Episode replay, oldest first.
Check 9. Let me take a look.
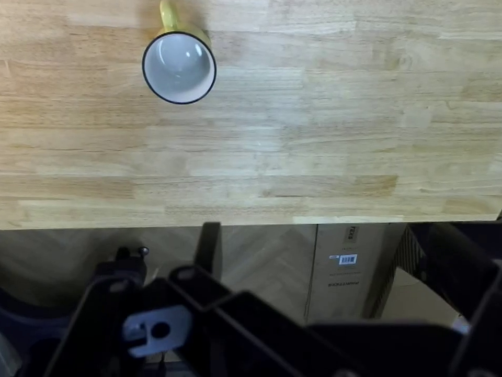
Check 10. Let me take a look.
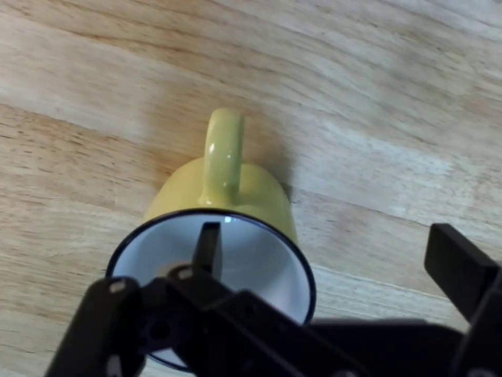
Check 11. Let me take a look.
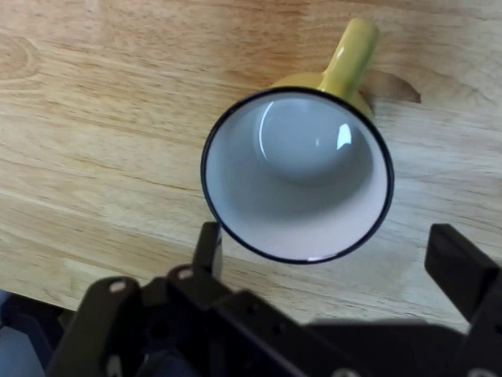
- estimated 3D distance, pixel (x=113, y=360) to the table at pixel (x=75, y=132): 27.0 cm
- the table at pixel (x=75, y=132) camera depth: 31.4 cm
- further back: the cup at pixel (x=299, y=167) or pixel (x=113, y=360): the cup at pixel (x=299, y=167)
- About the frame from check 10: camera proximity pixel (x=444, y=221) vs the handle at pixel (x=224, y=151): the handle at pixel (x=224, y=151)
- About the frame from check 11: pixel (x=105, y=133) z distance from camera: 30.7 cm
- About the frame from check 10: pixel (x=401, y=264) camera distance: 26.8 cm
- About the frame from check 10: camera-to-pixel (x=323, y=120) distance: 22.7 cm
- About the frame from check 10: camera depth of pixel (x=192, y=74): 21.7 cm
